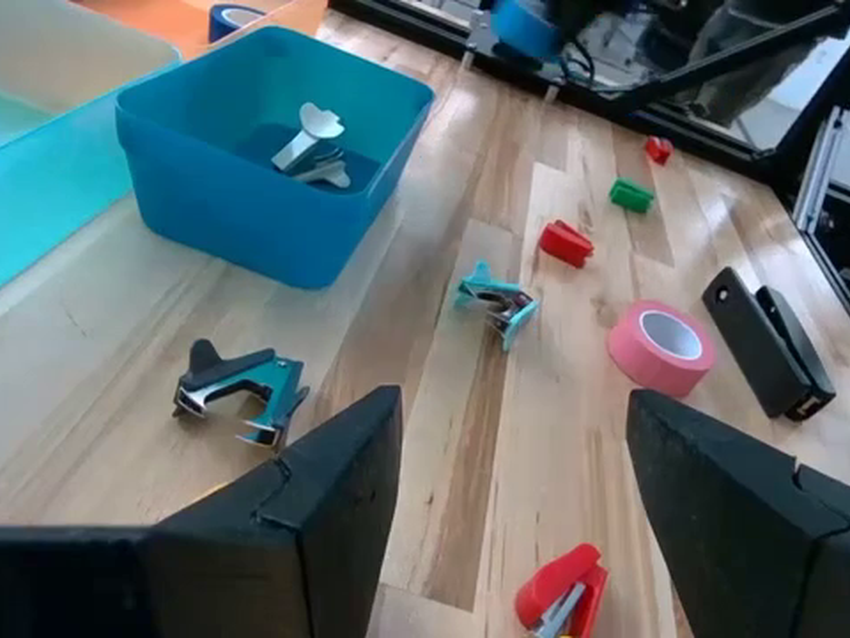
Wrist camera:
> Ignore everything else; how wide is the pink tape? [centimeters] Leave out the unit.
5.8
